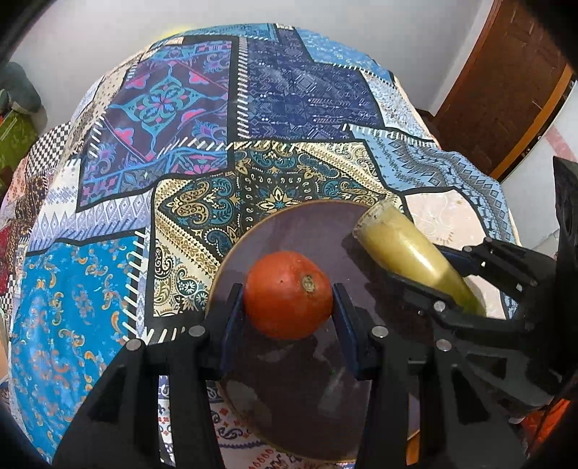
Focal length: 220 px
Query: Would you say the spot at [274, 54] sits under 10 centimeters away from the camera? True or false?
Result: false
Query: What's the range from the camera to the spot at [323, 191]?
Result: 20.9 centimeters
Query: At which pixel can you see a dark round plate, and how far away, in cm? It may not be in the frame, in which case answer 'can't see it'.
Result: [289, 231], 15.8 centimeters
